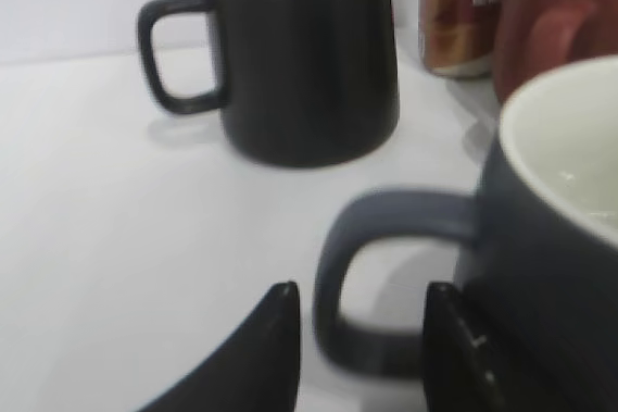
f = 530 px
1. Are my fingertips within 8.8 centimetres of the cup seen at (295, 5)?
No
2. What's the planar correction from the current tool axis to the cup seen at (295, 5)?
Left 2.3 centimetres / up 6.4 centimetres
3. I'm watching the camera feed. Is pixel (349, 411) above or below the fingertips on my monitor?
Below
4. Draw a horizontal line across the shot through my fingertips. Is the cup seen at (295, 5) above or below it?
Above
